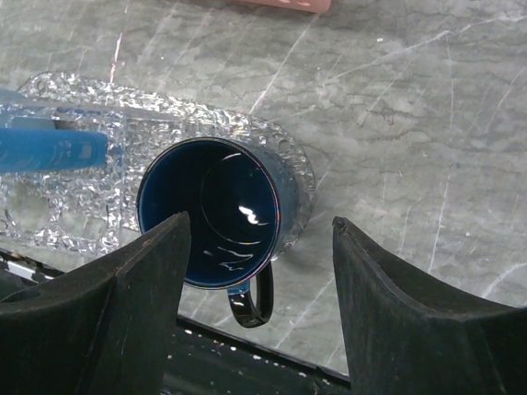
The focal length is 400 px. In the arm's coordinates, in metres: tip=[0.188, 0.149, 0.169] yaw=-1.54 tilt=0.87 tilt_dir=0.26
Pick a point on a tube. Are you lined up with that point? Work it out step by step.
Tube: at (24, 149)
Where the gripper would land if it went straight down: (322, 191)
Offset right in the picture: about -0.170 m
Offset up in the picture: about 0.030 m
Picture right, in the arm's axes = (cos(yaw), sin(yaw)) = (cos(-1.54), sin(-1.54)) = (0.031, -1.000)
Picture up, in the arm's axes = (-sin(yaw), cos(yaw)) = (1.000, 0.031)
Move = offset right * picture right + offset up * picture up = -0.170 * (0.031, -1.000) + 0.030 * (1.000, 0.031) = (0.025, 0.171) m
Goal = tip + move = (0.188, 0.149) + (0.025, 0.171) = (0.213, 0.320) m
Distance to move = sqrt(0.025^2 + 0.171^2) = 0.173 m
Lined up (within 0.02 m)? 0.173 >= 0.02, so no
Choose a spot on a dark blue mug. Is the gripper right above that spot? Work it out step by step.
Dark blue mug: at (212, 206)
Where the gripper would land if it went straight down: (322, 191)
Offset right in the picture: about -0.082 m
Offset up in the picture: about -0.012 m
Picture right, in the arm's axes = (cos(yaw), sin(yaw)) = (cos(-1.54), sin(-1.54)) = (0.031, -1.000)
Picture up, in the arm's axes = (-sin(yaw), cos(yaw)) = (1.000, 0.031)
Move = offset right * picture right + offset up * picture up = -0.082 * (0.031, -1.000) + (-0.012) * (1.000, 0.031) = (-0.015, 0.082) m
Goal = tip + move = (0.188, 0.149) + (-0.015, 0.082) = (0.173, 0.231) m
Distance to move = sqrt((-0.015)^2 + 0.082^2) = 0.083 m
Lined up (within 0.02 m)? 0.083 >= 0.02, so no
